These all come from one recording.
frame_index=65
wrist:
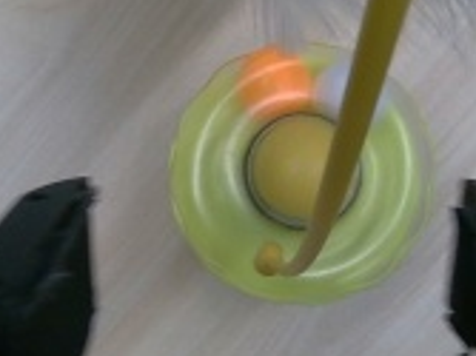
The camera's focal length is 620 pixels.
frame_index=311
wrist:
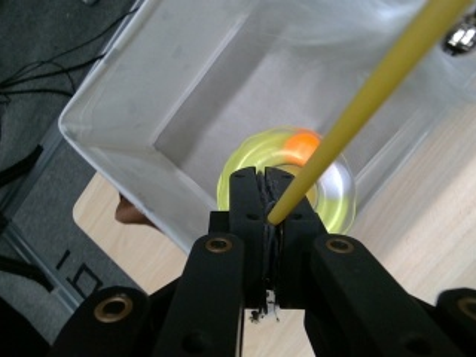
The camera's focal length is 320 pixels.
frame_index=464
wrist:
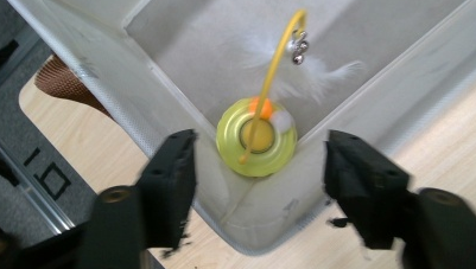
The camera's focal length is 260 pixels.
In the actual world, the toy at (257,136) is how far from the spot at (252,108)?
3.1 cm.
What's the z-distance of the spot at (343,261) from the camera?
32.1 cm.
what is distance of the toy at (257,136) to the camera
28.0 cm.
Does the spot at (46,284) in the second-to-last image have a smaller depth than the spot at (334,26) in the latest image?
No.
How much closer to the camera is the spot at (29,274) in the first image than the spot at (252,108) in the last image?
20.5 cm.
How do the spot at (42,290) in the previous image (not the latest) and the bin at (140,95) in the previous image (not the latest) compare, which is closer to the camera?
The bin at (140,95) in the previous image (not the latest).
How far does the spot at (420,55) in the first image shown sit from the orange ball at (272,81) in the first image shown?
10.1 cm.
